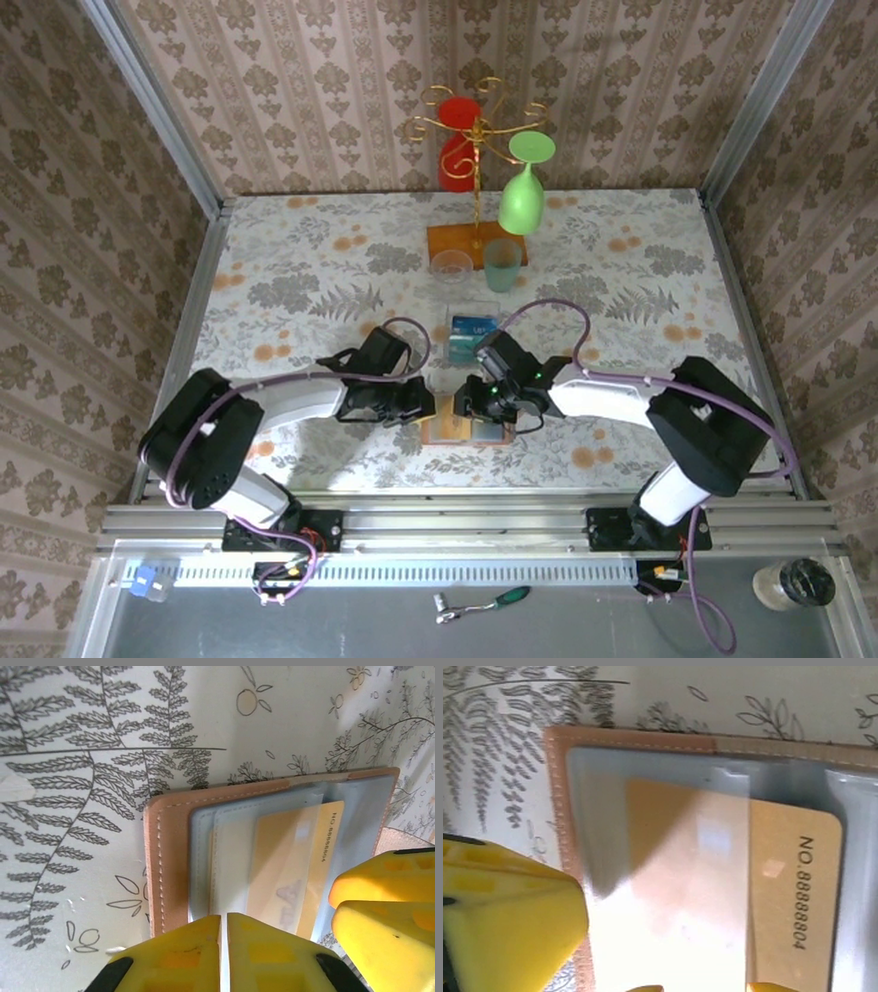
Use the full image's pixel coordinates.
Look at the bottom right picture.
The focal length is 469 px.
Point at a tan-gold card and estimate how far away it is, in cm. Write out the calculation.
Pixel: (793, 890)
Edges: (749, 895), (836, 903)
Size in the image = √((836 − 749)² + (903 − 895)²) = 87 px
True size ≈ 2.0 cm
Depth = focal length × true size / size in the image = 469 × 2.0 / 87 = 10.8 cm
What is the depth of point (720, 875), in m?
0.110
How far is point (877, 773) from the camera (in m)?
0.086
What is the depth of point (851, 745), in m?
0.089
